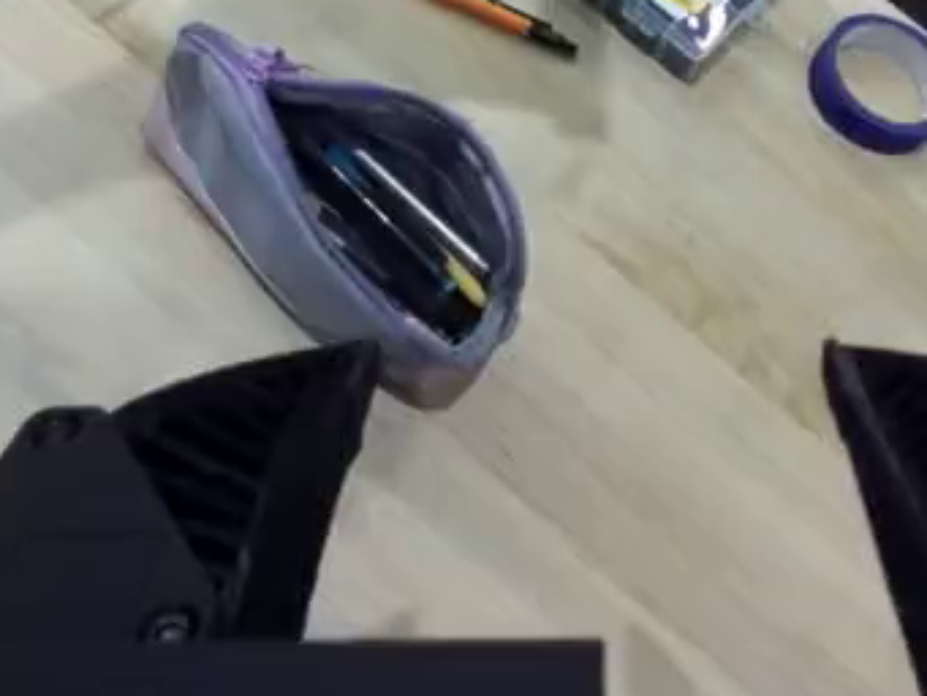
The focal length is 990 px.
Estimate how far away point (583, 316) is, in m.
0.550
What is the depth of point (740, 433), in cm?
54.6
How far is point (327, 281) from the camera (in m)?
0.436
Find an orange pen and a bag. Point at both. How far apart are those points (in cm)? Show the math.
Orange pen: at (485, 9), depth ≈ 60.9 cm
Bag: at (243, 118), depth ≈ 44.6 cm
Offset across the image ≈ 12.9 cm
Depth offset = 60.9 − 44.6 = 16.3 cm
Straight-line distance = √(offset across the image² + depth offset²) = √(12.9² + 16.3²) = 20.8 cm
